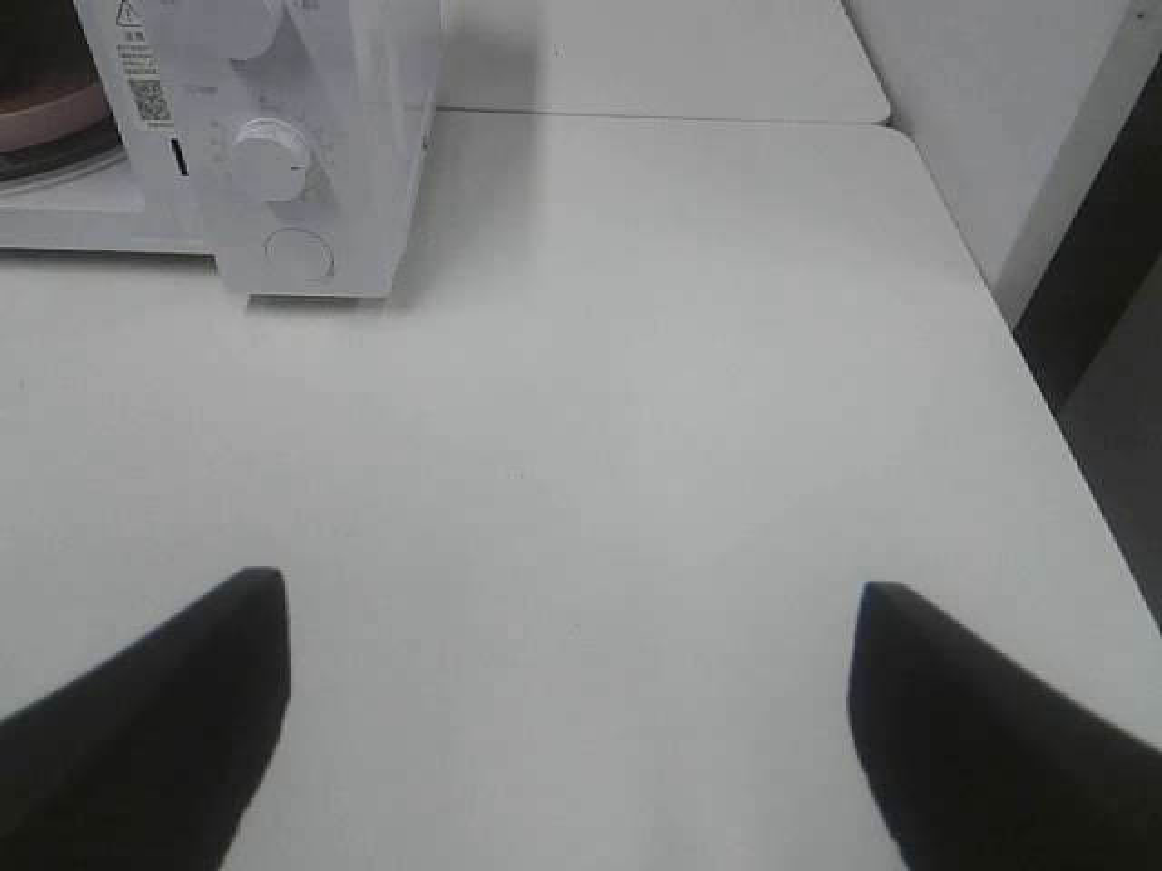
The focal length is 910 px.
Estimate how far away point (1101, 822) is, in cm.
7.7
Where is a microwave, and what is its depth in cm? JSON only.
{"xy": [240, 131], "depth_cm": 43.9}
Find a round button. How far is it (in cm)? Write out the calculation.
Location: (300, 254)
Endpoints: (265, 254), (333, 254)
Size in pixels = 333 - 265 = 68 px
True size ~ 3.6 cm
Depth = focal length * true size / size in pixels = 910 * 3.6 / 68 = 48.2 cm
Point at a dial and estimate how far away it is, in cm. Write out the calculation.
Location: (267, 155)
Endpoints: (248, 195), (294, 127)
Size in pixels = sqrt((294 - 248)**2 + (195 - 127)**2) = 82 px
True size ~ 4.1 cm
Depth = focal length * true size / size in pixels = 910 * 4.1 / 82 = 45.5 cm
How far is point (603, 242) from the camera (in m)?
0.59
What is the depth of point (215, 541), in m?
0.42
